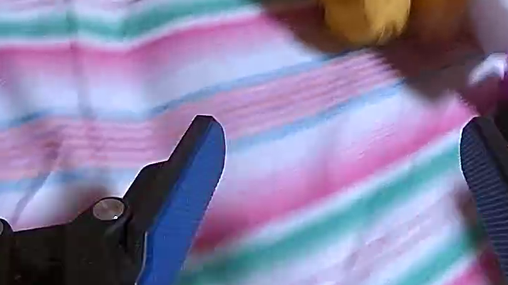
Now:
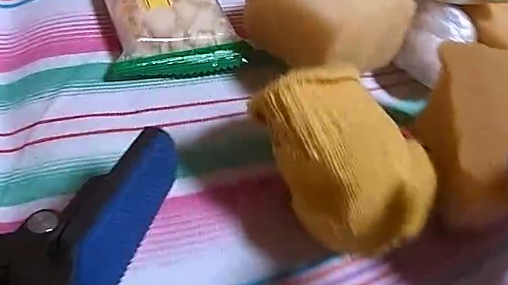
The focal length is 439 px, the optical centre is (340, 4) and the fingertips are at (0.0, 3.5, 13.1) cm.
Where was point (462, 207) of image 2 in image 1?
[428, 17]
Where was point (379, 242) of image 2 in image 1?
[381, 24]
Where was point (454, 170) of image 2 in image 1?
out of view
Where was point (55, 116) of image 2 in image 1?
out of view
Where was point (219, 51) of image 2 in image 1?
out of view
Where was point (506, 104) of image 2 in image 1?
out of view
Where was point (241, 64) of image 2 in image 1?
out of view
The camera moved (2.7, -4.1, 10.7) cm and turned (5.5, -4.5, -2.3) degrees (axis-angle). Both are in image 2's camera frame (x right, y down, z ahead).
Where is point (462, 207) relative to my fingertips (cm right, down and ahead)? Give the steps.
Same point in image 1: (428, 17)
Lens distortion: too large to triangulate
Estimated depth ≈ 14.3 cm
Right of the camera ≈ 4.4 cm
Down from the camera ≈ 7.4 cm
Offset = (right, down, depth) - fingertips = (4.4, 7.4, 14.3) - (0.0, 3.5, 13.1) = (4.4, 3.9, 1.2) cm
Between the fingers? no
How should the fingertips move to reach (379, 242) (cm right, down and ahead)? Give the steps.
Same point in image 1: (381, 24)
Lens distortion: too large to triangulate
Estimated depth ≈ 12.3 cm
Right of the camera ≈ 1.2 cm
Down from the camera ≈ 7.5 cm
Offset = (right, down, depth) - fingertips = (1.2, 7.5, 12.3) - (0.0, 3.5, 13.1) = (1.2, 4.0, -0.8) cm
Between the fingers? no
